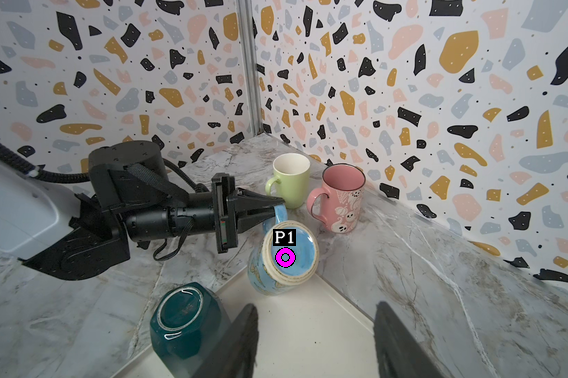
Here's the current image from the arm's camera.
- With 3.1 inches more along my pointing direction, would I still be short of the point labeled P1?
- Yep.
